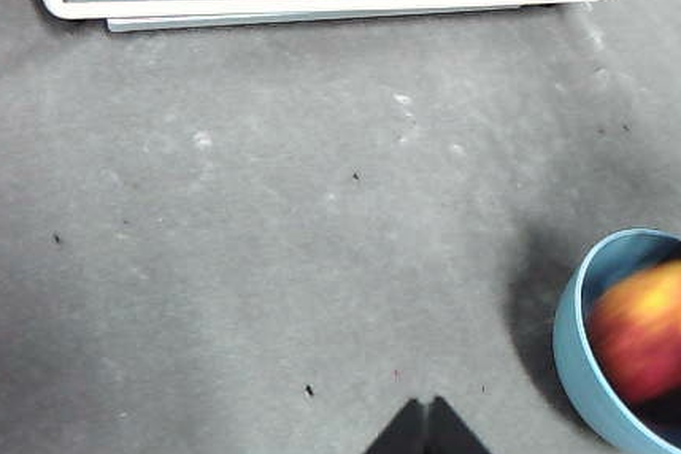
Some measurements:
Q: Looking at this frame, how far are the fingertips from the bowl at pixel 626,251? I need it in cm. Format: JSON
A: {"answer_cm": 26.6}
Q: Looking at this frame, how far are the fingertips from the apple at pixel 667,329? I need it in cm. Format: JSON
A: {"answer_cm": 23.9}
